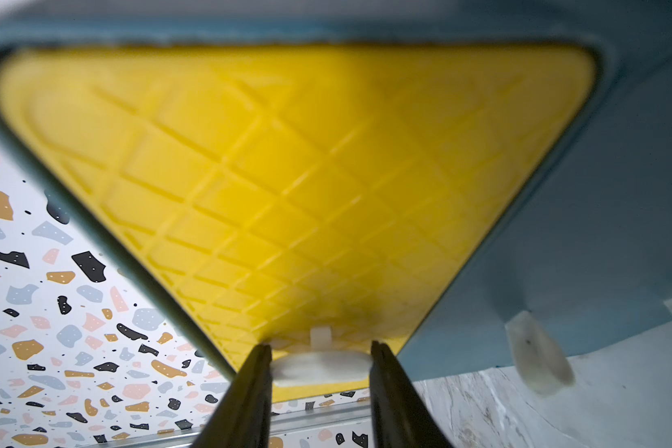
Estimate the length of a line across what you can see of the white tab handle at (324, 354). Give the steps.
Actual size ≈ 2.8 cm
Edges: (278, 358), (364, 352)
Apparent size = √((364 - 278)² + (358 - 352)²) = 86 px
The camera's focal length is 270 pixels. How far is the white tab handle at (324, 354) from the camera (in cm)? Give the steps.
Distance = focal length · actual size / apparent size = 270 · 2.8 / 86 = 8.8 cm
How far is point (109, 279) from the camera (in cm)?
42.0
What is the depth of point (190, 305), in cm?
7.2
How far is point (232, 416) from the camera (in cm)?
6.3
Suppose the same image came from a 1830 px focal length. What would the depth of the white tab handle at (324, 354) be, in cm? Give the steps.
Distance = focal length · actual size / apparent size = 1830 · 2.8 / 86 = 59.6 cm
